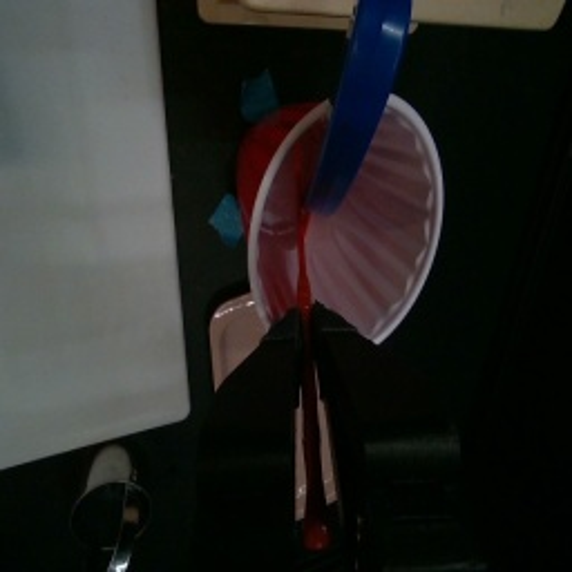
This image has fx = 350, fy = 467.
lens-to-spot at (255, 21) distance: 0.22m
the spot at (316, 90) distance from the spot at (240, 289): 0.13m
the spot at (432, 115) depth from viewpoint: 0.29m
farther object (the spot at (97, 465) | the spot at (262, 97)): The spot at (97, 465)
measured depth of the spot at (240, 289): 0.29m
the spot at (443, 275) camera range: 0.37m
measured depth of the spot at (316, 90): 0.25m
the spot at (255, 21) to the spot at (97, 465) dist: 0.28m
